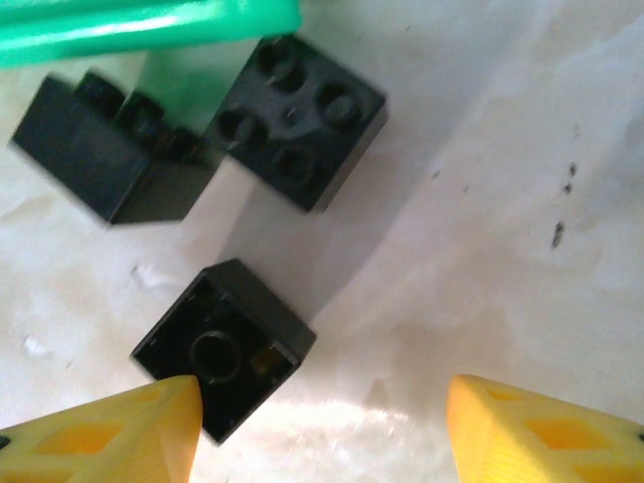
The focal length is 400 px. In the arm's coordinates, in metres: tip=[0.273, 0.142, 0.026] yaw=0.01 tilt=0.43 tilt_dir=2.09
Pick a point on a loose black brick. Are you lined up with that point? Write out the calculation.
Loose black brick: at (224, 347)
Going straight down, the gripper lands at: (339, 364)
Offset right in the image: about -0.024 m
Offset up in the image: about 0.010 m
Image right, in the arm's axes = (cos(yaw), sin(yaw)) = (cos(0.01), sin(0.01)) = (1.000, 0.010)
Image up, in the arm's axes = (-sin(yaw), cos(yaw)) = (-0.010, 1.000)
Move = offset right * image right + offset up * image up = -0.024 * (1.000, 0.010) + 0.010 * (-0.010, 1.000) = (-0.024, 0.010) m
New position = tip + move = (0.273, 0.142) + (-0.024, 0.010) = (0.249, 0.152) m
Length of the move = sqrt((-0.024)^2 + 0.010^2) = 0.026 m
Lined up (within 0.02 m)? 0.026 >= 0.02, so no
